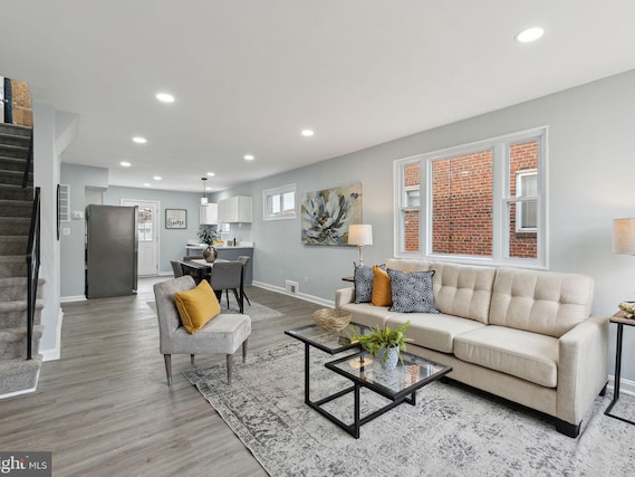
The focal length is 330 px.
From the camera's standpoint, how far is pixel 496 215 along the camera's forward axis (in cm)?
338

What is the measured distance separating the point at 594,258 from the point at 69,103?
5.05m

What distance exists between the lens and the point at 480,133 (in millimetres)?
3473

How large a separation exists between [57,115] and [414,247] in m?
4.29

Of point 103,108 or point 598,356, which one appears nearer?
point 598,356

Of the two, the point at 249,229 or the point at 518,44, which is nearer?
the point at 518,44

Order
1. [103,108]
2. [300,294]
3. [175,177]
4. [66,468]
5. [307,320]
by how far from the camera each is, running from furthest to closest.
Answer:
1. [175,177]
2. [300,294]
3. [307,320]
4. [103,108]
5. [66,468]

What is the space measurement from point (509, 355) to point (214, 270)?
149 inches

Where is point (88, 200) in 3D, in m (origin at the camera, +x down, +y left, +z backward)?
(-0.83, 4.99, -7.45)

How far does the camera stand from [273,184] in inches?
278

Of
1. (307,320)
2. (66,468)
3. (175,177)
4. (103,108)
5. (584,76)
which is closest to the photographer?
(66,468)

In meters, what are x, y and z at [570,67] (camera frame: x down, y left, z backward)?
(-1.32, -1.96, -2.46)

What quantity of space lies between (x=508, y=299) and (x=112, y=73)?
12.5 feet

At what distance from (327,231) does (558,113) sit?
3.46 meters

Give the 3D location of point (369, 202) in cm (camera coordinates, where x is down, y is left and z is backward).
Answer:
(-52, -77, -476)

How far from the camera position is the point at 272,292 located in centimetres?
688

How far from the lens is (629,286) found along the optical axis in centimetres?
251

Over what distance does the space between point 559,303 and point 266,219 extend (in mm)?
5783

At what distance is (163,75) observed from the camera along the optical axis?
2.73 m

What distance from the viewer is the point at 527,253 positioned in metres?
3.34

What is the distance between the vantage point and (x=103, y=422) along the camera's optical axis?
7.39 feet

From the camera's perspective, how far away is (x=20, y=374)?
2.64m

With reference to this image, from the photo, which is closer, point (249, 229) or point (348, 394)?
point (348, 394)
